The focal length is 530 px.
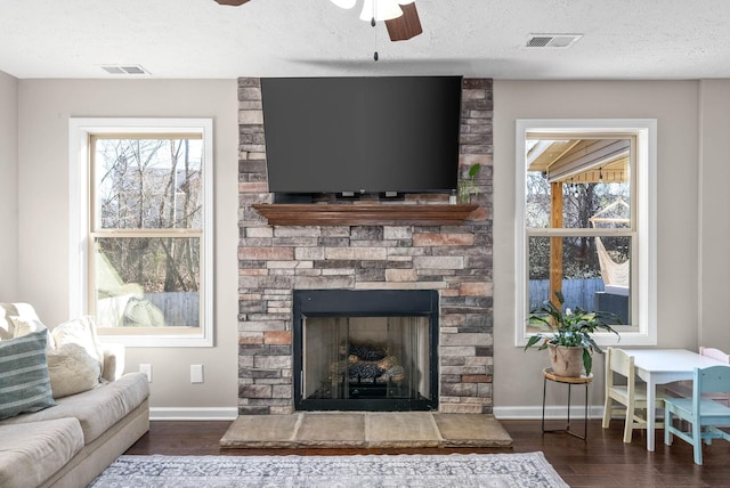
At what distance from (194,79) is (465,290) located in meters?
2.55

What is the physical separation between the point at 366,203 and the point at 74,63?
220cm

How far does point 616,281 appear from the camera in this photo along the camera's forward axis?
13.6ft

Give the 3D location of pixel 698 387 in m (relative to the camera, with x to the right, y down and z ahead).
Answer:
(1.98, 0.85, 3.13)

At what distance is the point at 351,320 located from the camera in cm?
402

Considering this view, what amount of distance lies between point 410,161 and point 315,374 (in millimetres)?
1732

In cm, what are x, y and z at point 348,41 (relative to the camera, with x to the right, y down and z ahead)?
(-10, -123, 323)

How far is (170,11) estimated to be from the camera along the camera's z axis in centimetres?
280

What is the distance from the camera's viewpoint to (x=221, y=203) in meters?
3.94

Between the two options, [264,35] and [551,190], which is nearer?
[264,35]

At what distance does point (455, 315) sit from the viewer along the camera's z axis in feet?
12.9

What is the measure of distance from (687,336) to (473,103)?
2375mm

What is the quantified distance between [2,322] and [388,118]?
278cm

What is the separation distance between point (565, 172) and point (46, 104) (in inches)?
156

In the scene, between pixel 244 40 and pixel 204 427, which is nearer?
pixel 244 40

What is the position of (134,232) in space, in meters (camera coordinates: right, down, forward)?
(-1.76, -0.09, 4.04)

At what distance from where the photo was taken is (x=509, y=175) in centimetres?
396

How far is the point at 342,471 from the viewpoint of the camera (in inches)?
119

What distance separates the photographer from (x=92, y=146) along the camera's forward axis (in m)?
4.07

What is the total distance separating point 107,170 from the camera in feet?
13.4

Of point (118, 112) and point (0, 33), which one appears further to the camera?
point (118, 112)
